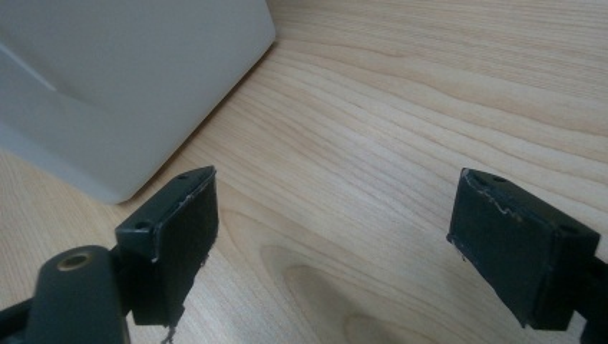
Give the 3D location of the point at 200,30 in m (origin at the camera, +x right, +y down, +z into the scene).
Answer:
(-0.055, -0.075, 0.165)

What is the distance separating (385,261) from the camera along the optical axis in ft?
0.381

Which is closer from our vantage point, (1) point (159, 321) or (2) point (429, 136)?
(1) point (159, 321)

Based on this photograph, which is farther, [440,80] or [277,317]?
[440,80]

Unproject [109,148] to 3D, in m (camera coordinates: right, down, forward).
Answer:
(-0.094, -0.011, 0.151)

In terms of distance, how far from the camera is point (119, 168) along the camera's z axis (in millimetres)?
158

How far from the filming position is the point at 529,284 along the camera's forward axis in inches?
2.60

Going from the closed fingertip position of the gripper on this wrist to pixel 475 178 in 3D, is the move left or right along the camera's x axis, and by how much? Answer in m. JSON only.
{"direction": "right", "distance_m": 0.038}

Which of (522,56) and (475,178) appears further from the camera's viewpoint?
(522,56)

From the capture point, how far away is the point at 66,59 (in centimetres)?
12.5

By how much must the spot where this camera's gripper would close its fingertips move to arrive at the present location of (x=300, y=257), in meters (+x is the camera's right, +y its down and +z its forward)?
(-0.010, 0.028, 0.014)

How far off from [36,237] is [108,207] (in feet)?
0.152

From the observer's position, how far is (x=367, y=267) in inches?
4.59

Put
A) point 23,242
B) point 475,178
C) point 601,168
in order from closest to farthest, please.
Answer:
point 475,178 → point 601,168 → point 23,242

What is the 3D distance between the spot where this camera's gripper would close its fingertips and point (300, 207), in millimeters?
30

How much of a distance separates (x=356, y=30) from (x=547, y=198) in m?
0.146

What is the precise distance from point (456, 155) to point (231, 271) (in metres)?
0.107

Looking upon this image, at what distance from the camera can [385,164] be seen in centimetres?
13.9

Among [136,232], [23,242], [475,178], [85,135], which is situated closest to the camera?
[136,232]

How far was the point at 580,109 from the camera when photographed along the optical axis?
127 millimetres

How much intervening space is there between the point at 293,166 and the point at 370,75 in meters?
0.070

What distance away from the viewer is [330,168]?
147mm

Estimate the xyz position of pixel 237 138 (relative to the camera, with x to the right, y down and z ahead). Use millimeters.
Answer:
(-37, -19, 177)

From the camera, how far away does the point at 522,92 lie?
0.458 ft

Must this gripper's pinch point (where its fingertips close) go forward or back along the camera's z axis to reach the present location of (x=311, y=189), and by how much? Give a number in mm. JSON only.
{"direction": "forward", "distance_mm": 31}

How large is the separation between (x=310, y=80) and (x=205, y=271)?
12.0 cm

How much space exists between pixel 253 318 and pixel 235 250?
0.030 m
